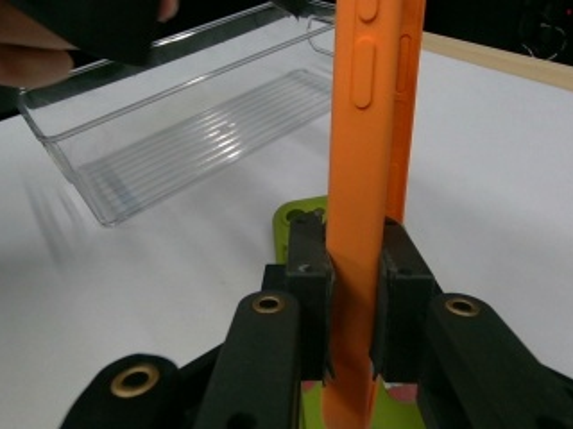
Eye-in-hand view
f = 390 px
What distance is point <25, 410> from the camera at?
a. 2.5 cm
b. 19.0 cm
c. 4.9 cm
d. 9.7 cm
b
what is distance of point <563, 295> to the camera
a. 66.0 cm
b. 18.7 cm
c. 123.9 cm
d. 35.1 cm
b
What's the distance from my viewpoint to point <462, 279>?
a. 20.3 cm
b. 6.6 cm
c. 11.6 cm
a
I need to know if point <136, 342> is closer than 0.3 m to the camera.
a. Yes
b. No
a
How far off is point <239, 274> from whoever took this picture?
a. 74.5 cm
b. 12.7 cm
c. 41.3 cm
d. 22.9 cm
d
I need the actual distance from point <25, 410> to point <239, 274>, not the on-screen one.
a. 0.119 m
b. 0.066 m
a
